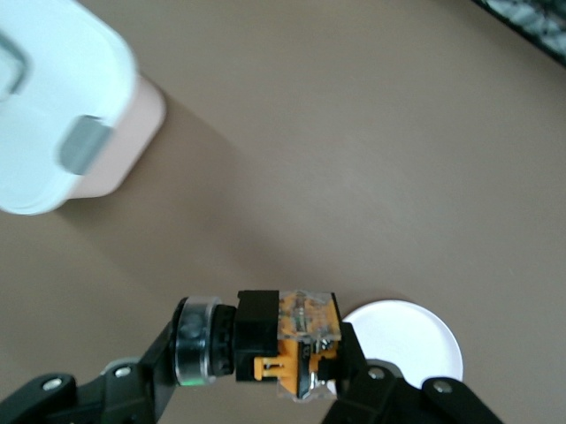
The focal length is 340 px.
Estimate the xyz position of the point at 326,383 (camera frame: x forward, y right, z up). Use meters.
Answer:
(0.128, 0.016, -0.064)

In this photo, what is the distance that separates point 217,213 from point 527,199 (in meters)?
0.439

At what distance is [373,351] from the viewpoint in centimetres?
49.1

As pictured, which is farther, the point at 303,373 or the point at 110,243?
the point at 110,243

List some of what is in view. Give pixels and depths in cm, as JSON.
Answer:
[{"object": "orange switch", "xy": [292, 344], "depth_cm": 12.3}]

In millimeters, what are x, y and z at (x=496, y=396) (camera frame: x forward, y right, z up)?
(475, 297, -256)

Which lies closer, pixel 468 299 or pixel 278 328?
pixel 278 328

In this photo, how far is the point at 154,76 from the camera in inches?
20.56

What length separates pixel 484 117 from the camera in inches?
18.56

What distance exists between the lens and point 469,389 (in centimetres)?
10.3

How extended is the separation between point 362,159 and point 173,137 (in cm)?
28.4

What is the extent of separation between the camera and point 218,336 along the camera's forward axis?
130 millimetres

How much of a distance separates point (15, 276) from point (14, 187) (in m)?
0.258

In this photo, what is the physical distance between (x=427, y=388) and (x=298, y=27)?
51.1cm

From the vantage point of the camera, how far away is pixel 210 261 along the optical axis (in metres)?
0.517

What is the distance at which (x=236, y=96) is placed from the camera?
1.669ft

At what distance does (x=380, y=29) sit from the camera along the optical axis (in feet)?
1.590

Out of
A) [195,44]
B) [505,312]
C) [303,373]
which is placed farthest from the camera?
[195,44]
